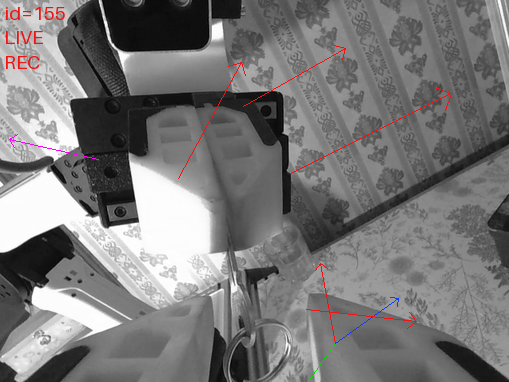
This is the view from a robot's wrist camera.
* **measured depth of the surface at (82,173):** 244 mm.
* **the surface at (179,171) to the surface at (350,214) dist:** 702 mm.
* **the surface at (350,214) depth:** 743 mm.
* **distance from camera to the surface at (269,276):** 730 mm.
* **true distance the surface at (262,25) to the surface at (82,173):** 478 mm.
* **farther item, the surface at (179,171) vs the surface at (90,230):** The surface at (90,230).
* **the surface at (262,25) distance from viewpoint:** 586 mm.
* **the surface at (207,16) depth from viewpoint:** 132 mm.
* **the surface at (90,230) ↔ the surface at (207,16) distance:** 694 mm.
